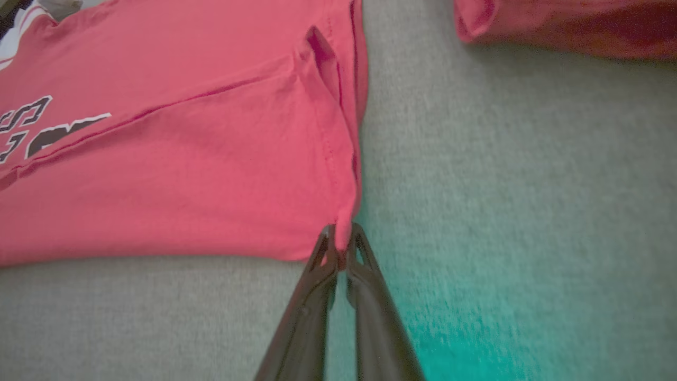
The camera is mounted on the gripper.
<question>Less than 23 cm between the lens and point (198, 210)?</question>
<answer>yes</answer>
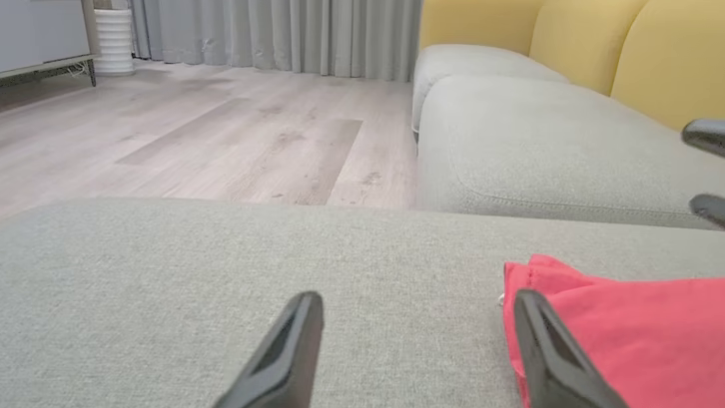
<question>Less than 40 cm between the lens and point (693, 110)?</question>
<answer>no</answer>
